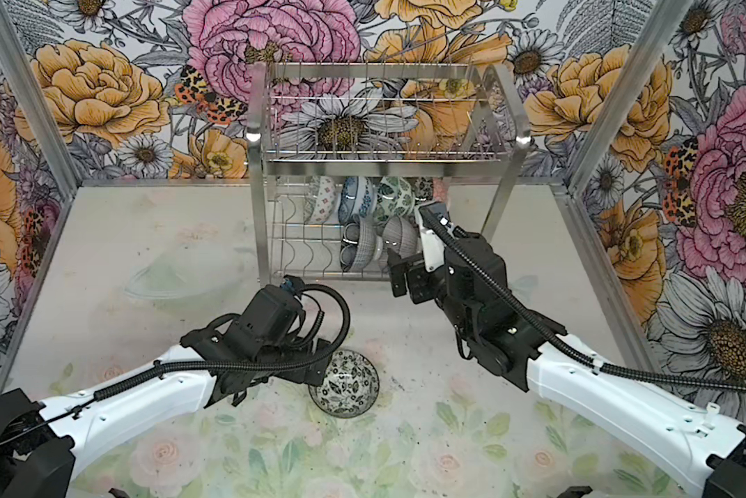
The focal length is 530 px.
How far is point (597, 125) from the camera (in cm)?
114.1
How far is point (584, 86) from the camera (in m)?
1.09
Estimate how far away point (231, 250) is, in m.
1.10
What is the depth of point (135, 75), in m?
1.05
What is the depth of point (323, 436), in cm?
86.5
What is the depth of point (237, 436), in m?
0.86
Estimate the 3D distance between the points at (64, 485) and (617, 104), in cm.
117.3
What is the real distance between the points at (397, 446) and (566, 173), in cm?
79.5
